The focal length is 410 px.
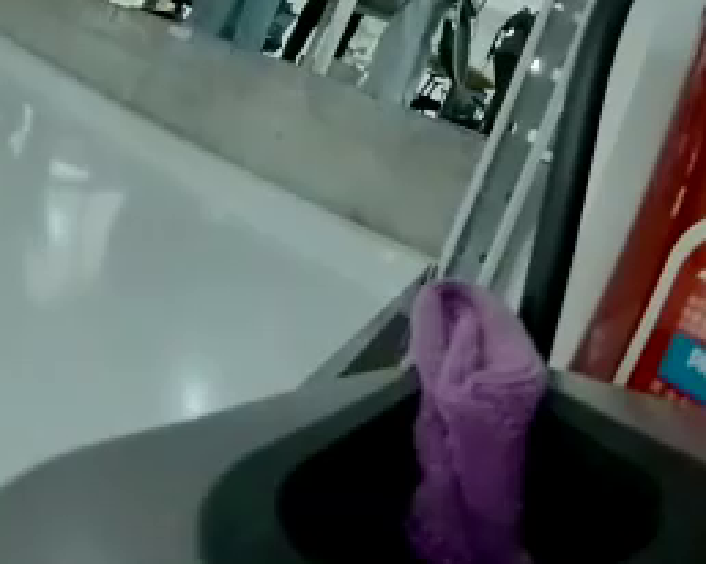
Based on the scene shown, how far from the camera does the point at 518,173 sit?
316 mm

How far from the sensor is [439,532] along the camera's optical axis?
0.329ft

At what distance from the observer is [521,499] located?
95 mm

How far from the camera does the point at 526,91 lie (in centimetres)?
29.8

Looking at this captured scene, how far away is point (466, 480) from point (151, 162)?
35.4 cm

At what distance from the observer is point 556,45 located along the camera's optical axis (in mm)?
278

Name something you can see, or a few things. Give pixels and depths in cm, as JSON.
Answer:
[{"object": "cloth", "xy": [480, 518], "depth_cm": 9.6}]

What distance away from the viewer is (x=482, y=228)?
1.120 feet

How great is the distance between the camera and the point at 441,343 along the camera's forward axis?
104 millimetres

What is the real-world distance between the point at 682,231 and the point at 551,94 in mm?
254

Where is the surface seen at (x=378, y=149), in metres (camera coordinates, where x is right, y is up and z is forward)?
(0.022, 0.126, 0.384)

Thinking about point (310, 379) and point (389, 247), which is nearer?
point (310, 379)

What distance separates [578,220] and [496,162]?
0.232 m

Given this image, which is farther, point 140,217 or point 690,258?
point 140,217

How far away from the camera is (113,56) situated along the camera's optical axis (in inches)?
19.86

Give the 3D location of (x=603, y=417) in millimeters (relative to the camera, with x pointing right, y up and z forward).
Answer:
(48, -30, 75)

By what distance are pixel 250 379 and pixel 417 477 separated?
7.8 centimetres

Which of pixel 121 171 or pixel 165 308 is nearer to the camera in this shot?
pixel 165 308
